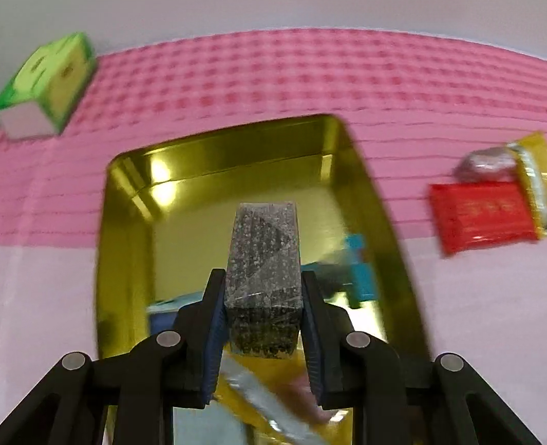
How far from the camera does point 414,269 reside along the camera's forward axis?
20.7cm

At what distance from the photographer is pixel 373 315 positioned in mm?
190

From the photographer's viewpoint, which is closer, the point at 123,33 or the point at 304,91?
the point at 304,91

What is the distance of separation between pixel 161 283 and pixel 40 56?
32.6cm

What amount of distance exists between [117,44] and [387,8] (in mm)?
370

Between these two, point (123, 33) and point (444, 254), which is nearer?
point (444, 254)

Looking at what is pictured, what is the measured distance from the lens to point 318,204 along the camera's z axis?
232 millimetres

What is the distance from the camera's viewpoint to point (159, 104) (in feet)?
0.965

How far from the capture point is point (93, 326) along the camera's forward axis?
0.638 feet

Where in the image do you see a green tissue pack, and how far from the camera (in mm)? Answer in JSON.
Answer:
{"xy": [47, 90], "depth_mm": 251}

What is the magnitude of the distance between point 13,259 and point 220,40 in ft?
1.126

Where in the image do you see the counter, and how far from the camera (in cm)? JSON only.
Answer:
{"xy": [3, 285], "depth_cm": 20.6}

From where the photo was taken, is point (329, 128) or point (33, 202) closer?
point (329, 128)

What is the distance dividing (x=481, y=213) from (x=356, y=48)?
24.0 centimetres

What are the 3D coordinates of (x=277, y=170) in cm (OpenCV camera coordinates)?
(0.3, -4.1, 24.5)

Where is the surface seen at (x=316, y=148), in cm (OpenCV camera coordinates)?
(3.4, -5.7, 24.0)

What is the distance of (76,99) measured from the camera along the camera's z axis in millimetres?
305

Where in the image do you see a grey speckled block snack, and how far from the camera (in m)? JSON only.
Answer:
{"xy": [264, 260], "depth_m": 0.111}

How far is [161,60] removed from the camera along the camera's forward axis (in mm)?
333

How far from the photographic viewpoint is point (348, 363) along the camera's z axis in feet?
0.244
